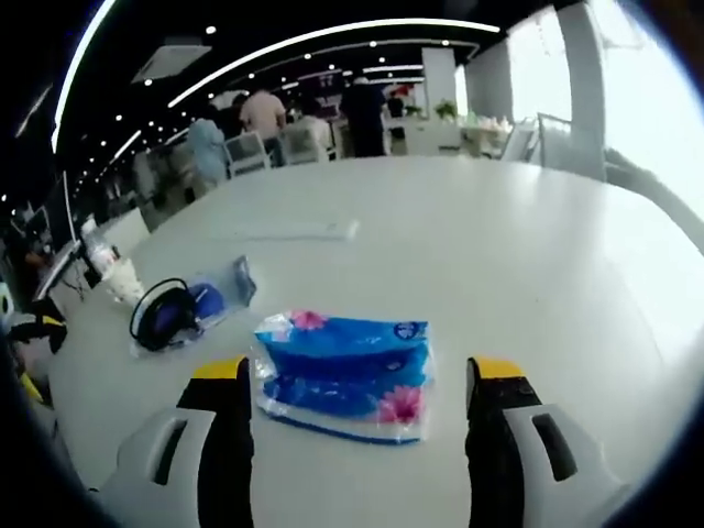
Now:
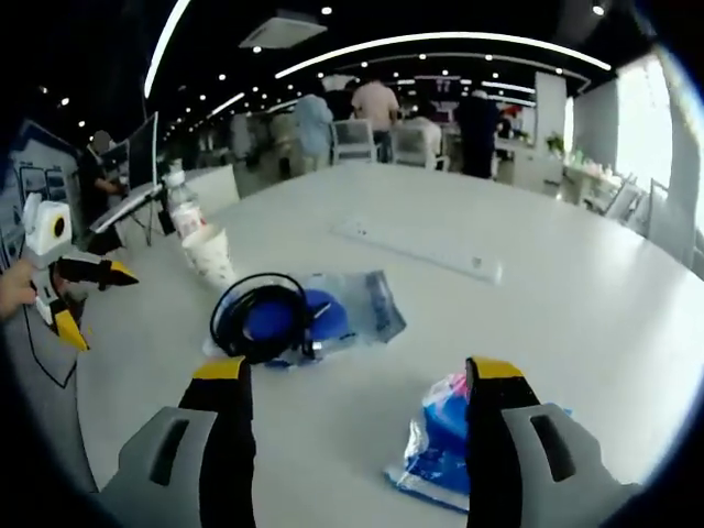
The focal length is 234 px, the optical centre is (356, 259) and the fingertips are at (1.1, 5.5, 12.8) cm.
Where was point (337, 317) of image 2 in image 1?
[213, 298]
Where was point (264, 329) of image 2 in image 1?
[166, 321]
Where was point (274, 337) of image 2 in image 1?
[171, 323]
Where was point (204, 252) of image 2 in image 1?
[117, 279]
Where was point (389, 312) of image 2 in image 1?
[246, 282]
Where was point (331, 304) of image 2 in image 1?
[207, 289]
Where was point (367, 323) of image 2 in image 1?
[233, 295]
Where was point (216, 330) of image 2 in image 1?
[137, 335]
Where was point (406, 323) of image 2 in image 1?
[256, 286]
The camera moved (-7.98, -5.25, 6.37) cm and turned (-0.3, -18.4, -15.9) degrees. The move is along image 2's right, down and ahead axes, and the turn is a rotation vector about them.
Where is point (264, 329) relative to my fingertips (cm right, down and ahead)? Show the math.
In image 1: (166, 321)
Lens distortion: too large to triangulate
Estimated depth ≈ 22.0 cm
Right of the camera ≈ -9.5 cm
Down from the camera ≈ 7.2 cm
From the fingertips = (right, down, depth) - fingertips = (-9.5, 7.2, 22.0) - (1.1, 5.5, 12.8) = (-10.6, 1.7, 9.2) cm
Between the fingers? no
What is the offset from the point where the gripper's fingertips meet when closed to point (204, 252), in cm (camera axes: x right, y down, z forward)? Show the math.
In image 1: (117, 279)
Lens distortion: too large to triangulate
Estimated depth ≈ 25.9 cm
Right of the camera ≈ -20.0 cm
Down from the camera ≈ -1.0 cm
From the fingertips = (right, down, depth) - fingertips = (-20.0, -1.0, 25.9) - (1.1, 5.5, 12.8) = (-21.1, -6.5, 13.1) cm
Between the fingers? no
